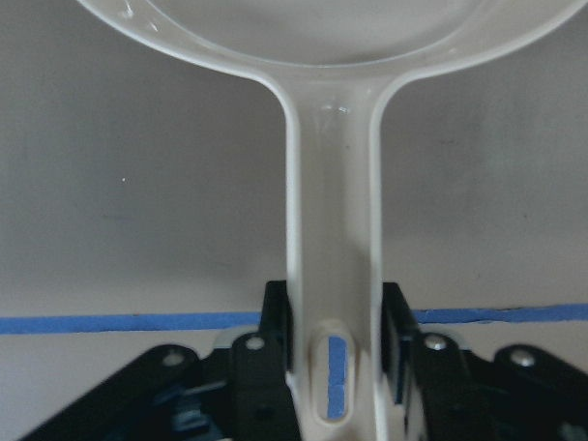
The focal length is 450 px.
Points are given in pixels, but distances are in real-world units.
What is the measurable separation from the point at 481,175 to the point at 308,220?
0.12 metres

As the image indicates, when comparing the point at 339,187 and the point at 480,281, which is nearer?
the point at 339,187

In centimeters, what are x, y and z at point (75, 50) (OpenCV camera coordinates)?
(-9.9, -7.7, 20.3)

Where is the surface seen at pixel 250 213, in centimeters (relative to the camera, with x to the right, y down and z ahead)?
(-2.1, -0.3, 21.4)

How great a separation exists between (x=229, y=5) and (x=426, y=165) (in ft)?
0.38

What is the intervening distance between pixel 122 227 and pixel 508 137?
0.633 ft

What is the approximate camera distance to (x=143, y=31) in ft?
0.55

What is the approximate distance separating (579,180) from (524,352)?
6.00 inches

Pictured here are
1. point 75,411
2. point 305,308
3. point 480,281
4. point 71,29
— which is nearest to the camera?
point 75,411

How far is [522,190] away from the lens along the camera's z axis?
0.730 feet

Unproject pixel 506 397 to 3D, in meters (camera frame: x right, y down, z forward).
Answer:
(0.050, 0.042, 0.105)

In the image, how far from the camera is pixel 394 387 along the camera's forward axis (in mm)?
124

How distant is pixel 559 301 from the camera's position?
0.750ft

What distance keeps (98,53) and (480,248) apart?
20.4 centimetres

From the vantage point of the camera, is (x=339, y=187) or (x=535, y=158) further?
(x=535, y=158)

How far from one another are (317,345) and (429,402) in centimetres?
6.2

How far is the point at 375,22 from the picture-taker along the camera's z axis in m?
0.18

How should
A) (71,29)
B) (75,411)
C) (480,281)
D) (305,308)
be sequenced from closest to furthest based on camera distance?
(75,411) → (305,308) → (71,29) → (480,281)

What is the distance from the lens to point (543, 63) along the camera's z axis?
211 mm

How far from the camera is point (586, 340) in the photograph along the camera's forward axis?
23.1cm

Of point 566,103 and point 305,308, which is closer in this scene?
point 305,308

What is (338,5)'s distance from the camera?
179 mm

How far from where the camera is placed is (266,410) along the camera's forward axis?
0.09 metres
